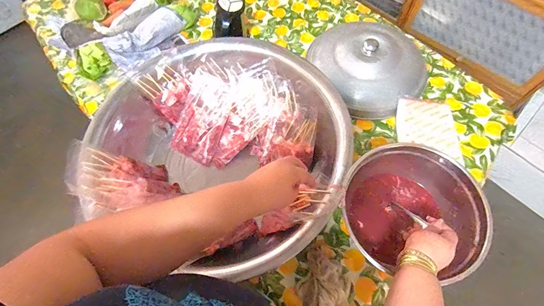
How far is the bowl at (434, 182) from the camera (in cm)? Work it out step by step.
Opposite edges: (342, 213), (491, 213)
True size ≈ 31.7 cm
Apparent size = 491 - 342 = 149 px
Focal length ≈ 280 px
Distance = focal length * true size / apparent size = 280 * 31.7 / 149 = 59.6 cm
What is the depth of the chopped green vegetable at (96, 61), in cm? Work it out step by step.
Opposite edges: (83, 44), (103, 76)
True size ≈ 11.8 cm
Apparent size = sqrt((103 - 83)^2 + (76 - 44)^2) = 38 px
Distance = focal length * true size / apparent size = 280 * 11.8 / 38 = 86.9 cm
